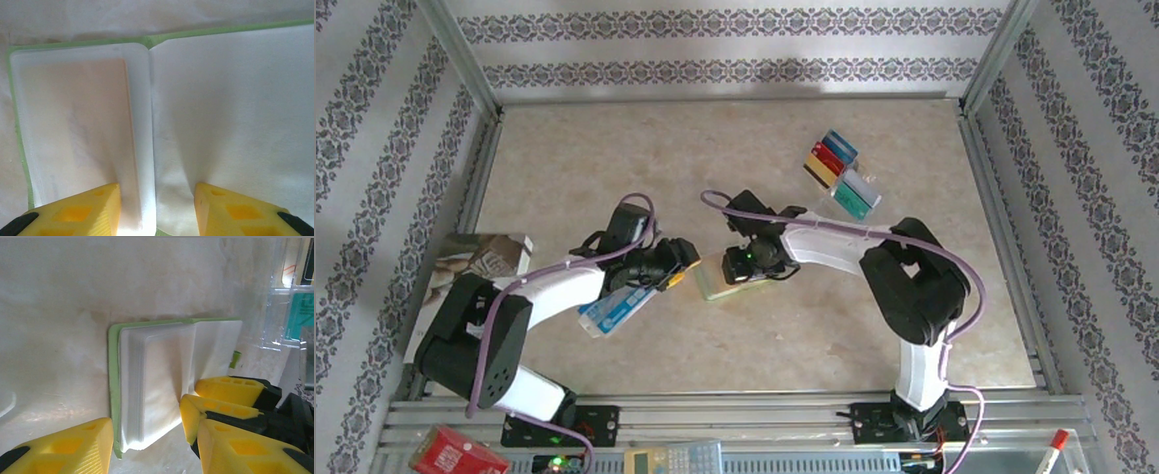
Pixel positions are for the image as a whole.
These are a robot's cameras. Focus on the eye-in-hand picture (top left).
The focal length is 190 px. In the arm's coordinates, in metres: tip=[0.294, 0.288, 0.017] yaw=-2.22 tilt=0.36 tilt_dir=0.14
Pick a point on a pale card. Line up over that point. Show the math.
Pale card: at (78, 113)
Going straight down, the gripper lands at: (162, 185)
Error right in the image ≈ -0.044 m
Error up in the image ≈ 0.037 m
Image right, in the arm's axes = (cos(yaw), sin(yaw)) = (cos(-2.22), sin(-2.22)) = (-0.605, -0.797)
Image up, in the arm's axes = (-sin(yaw), cos(yaw)) = (0.797, -0.605)
Move = error right × image right + error up × image up = -0.044 × (-0.605, -0.797) + 0.037 × (0.797, -0.605) = (0.056, 0.013) m
Goal = tip + move = (0.294, 0.288) + (0.056, 0.013) = (0.350, 0.301) m
Distance to move = √(0.056² + 0.013²) = 0.057 m
Already lined up (within 0.02 m)? 0.057 ≥ 0.02, so no
